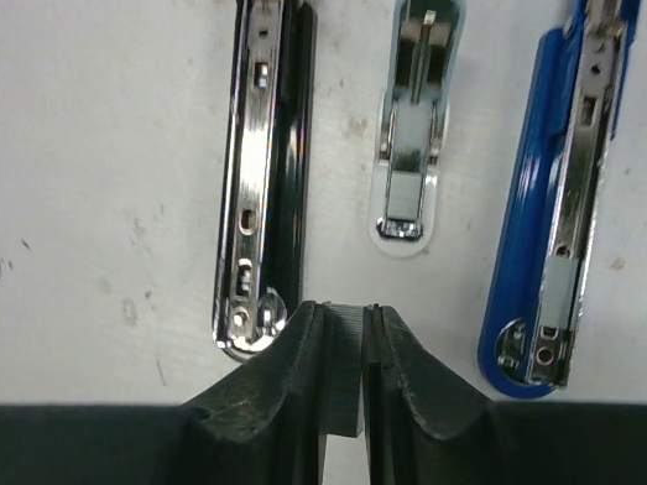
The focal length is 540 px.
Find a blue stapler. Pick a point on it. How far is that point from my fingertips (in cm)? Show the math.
Where the fingertips would meet: at (346, 312), depth ≈ 14.9 cm
Blue stapler: at (526, 339), depth ≈ 20.7 cm
Ahead = object depth - fingertip depth = 20.7 - 14.9 = 5.8 cm
Right of the fingertips ≈ 6.8 cm
Down from the fingertips ≈ 1.8 cm
Distance = √(ahead² + right² + down²) = √(5.8² + 6.8² + 1.8²) = 9.1 cm
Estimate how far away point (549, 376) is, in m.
0.198
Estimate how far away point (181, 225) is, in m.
0.233
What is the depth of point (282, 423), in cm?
6.9
